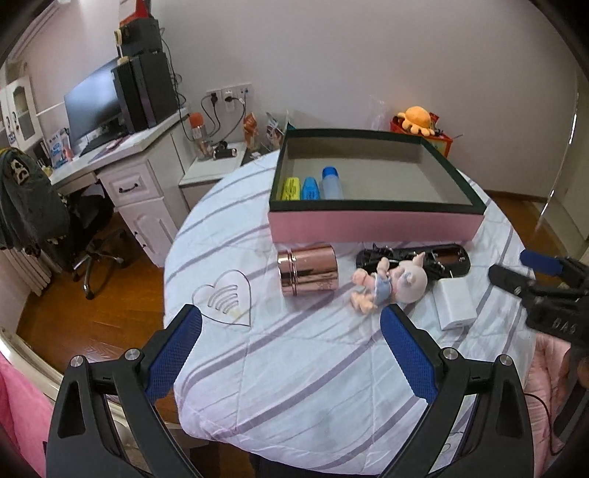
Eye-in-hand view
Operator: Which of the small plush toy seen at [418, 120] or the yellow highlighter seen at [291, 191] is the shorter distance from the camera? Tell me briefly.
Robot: It looks like the yellow highlighter is nearer.
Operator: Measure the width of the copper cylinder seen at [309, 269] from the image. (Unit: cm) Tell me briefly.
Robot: Maybe 5.1cm.
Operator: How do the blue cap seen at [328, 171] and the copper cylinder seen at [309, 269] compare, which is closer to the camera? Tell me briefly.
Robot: The copper cylinder, I think.
